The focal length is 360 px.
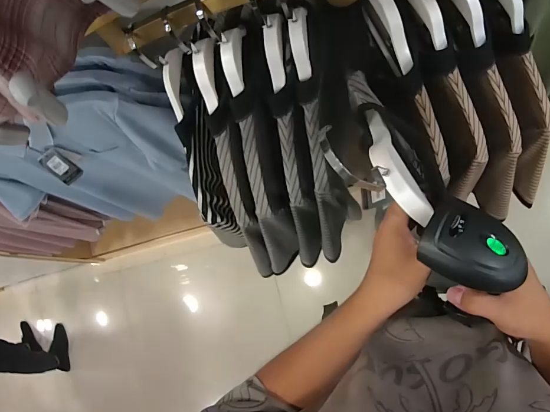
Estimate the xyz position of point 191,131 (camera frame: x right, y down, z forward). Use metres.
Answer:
(-0.132, -0.113, 0.547)

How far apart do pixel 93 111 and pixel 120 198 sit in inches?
20.05

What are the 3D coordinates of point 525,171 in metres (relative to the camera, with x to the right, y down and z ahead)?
(0.444, -0.063, 0.534)

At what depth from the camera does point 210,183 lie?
57.7cm

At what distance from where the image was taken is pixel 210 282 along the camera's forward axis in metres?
1.718

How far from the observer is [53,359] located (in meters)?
1.857

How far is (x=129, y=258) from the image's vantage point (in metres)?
1.705

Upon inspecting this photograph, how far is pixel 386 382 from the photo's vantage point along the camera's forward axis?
302 mm

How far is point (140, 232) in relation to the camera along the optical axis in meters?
1.641

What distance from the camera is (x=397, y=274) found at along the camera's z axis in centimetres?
31.9

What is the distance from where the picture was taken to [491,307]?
0.836 ft

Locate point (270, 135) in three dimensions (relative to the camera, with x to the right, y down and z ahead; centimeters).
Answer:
(-0.9, -10.2, 52.3)

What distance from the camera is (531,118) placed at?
18.19 inches
